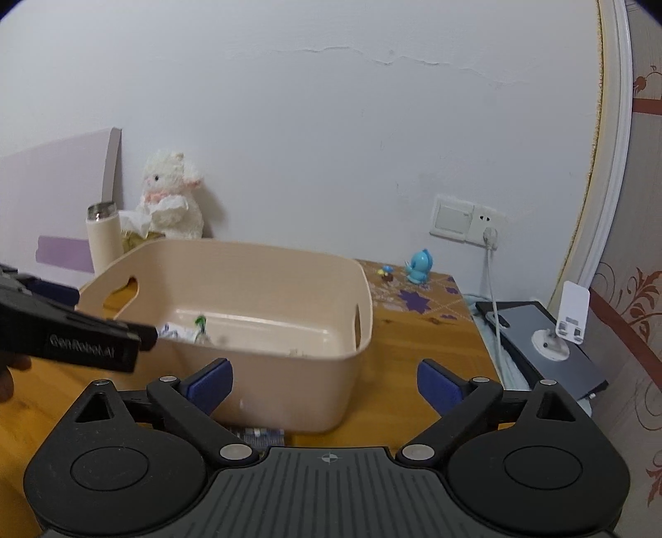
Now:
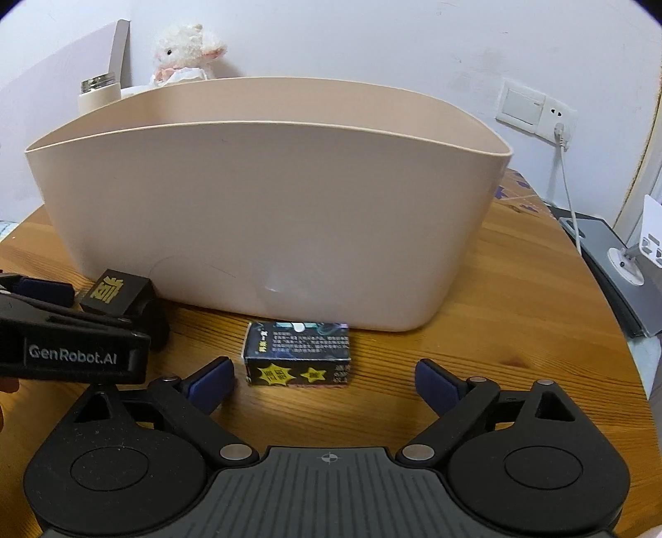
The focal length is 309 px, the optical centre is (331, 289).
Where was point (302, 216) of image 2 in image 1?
[256, 385]
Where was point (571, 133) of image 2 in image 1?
[499, 235]
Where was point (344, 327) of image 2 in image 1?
[282, 432]
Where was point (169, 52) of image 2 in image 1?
[156, 178]
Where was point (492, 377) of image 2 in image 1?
hidden
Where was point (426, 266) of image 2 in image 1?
[322, 404]
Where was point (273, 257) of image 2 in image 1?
[243, 399]
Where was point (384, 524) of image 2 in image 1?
on the gripper
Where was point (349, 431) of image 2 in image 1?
hidden
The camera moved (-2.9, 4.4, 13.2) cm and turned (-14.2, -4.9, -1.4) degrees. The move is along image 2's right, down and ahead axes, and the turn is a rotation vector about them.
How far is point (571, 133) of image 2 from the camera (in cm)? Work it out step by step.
In image 1: (499, 235)
Lens distortion: too large to triangulate
Estimated depth ≈ 40.6 cm
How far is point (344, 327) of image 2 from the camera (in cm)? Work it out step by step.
In image 1: (282, 432)
Lens distortion: too large to triangulate
Estimated depth ≈ 15.4 cm
